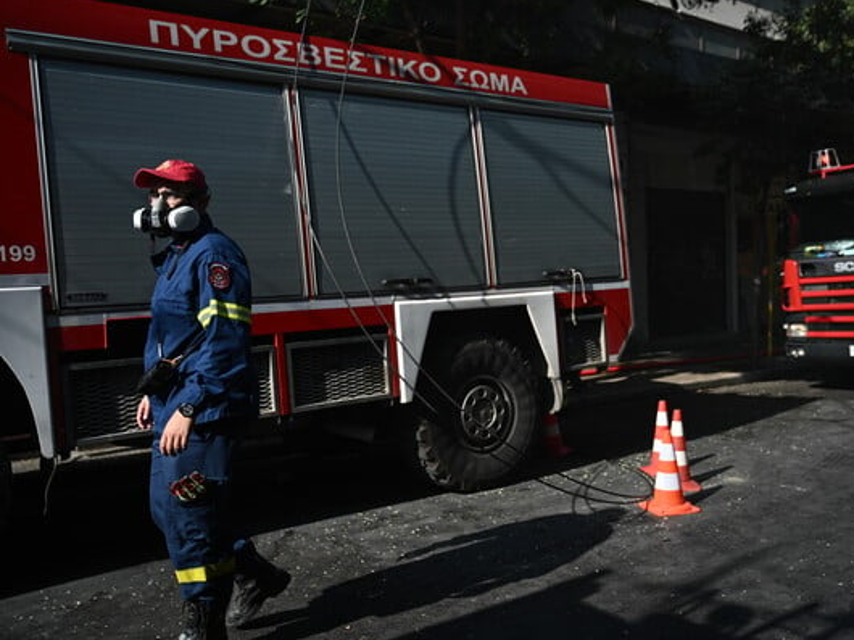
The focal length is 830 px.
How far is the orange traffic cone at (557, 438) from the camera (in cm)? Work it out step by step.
Endpoints: (547, 415), (562, 457)
Real span ≈ 36.7 cm
Span in pixels = √((562 - 547)² + (457 - 415)²) = 45 px
Distance from the camera = focal length · real span / span in pixels = 830 · 36.7 / 45 = 676.9 cm
